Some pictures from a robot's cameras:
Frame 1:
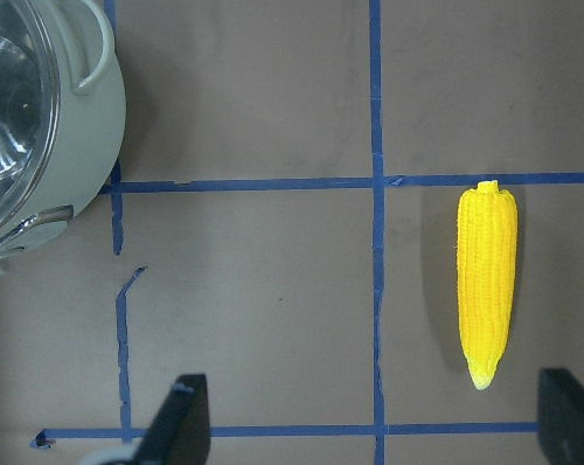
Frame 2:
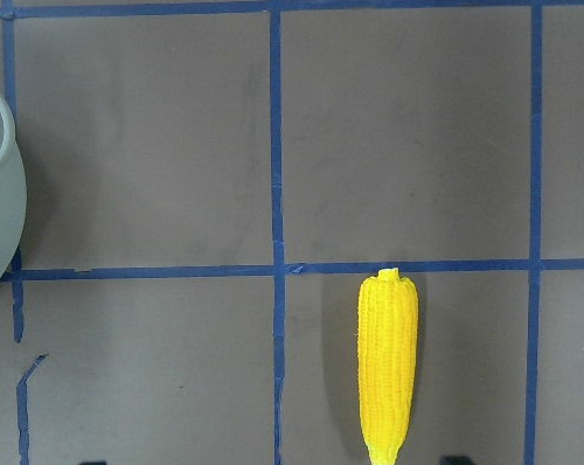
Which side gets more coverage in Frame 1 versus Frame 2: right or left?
left
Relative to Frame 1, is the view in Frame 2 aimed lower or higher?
higher
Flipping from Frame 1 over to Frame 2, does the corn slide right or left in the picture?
left
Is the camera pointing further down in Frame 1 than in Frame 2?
yes
